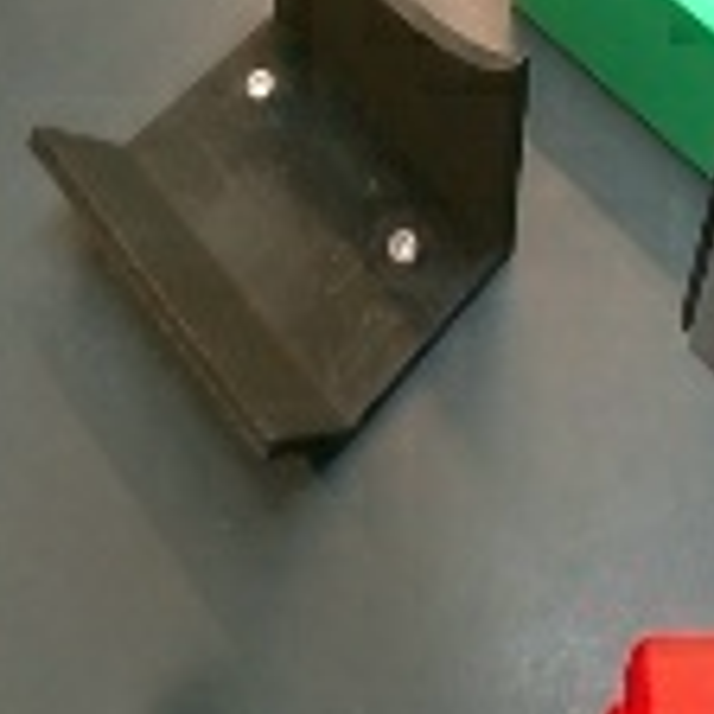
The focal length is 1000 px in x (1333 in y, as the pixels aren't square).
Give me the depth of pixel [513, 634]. approx. 29.0 cm
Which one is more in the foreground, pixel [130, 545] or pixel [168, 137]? pixel [130, 545]
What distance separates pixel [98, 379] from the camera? approx. 33.2 cm
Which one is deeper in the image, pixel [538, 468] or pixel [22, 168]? pixel [22, 168]
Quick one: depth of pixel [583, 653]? approx. 28.6 cm
